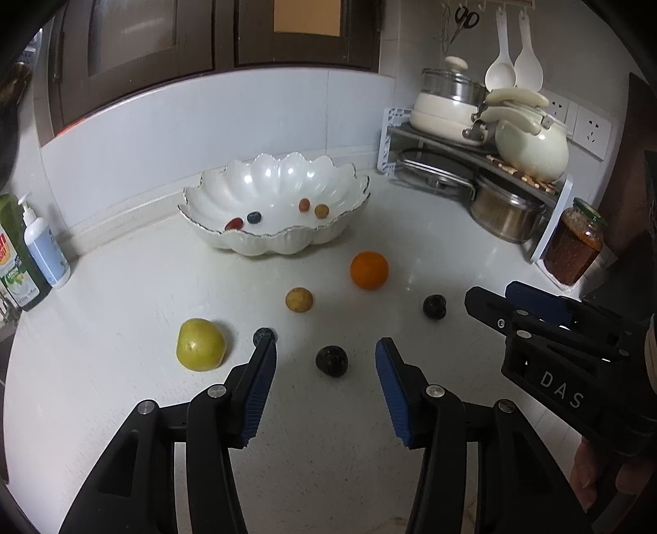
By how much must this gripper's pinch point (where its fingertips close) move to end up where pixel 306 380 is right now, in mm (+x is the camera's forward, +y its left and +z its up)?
(79, 17, -55)

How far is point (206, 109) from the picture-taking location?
33.6 centimetres

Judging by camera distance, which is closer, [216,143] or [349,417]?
[349,417]

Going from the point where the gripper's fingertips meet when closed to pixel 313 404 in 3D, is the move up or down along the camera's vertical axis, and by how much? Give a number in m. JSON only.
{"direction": "down", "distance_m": 0.071}

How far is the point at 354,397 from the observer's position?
199 millimetres

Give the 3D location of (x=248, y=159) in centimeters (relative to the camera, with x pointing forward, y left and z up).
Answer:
(44.5, 15.3, 23.7)

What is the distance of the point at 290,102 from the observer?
40.3 cm

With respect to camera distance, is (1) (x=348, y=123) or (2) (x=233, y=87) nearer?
(2) (x=233, y=87)

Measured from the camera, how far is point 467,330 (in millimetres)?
248

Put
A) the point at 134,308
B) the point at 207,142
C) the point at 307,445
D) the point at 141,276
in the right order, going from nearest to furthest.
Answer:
the point at 307,445 → the point at 134,308 → the point at 141,276 → the point at 207,142

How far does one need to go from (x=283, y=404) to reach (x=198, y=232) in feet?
0.724

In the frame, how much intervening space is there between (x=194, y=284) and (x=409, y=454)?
299 millimetres

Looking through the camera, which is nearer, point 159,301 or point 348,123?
point 159,301

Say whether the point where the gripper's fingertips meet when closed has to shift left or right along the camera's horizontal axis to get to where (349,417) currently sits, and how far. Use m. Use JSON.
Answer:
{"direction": "right", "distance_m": 0.020}

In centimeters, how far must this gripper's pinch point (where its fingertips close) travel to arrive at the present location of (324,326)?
12.3

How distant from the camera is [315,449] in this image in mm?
165

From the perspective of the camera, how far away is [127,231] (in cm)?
37.4

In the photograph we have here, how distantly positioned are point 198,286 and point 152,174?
26.6 cm

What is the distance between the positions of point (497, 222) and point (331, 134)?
15.32 inches

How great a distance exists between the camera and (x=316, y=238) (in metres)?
0.293

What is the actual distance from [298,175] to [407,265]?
0.876 ft

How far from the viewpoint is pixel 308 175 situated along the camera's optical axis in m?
0.442

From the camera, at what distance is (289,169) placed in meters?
0.447

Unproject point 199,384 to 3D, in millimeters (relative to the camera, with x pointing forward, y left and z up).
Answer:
(197, 116, -98)

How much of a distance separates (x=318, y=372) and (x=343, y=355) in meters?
0.030

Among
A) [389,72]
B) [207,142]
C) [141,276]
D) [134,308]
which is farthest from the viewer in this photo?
[389,72]

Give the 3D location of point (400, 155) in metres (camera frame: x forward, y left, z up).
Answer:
(0.538, -0.180, 0.297)
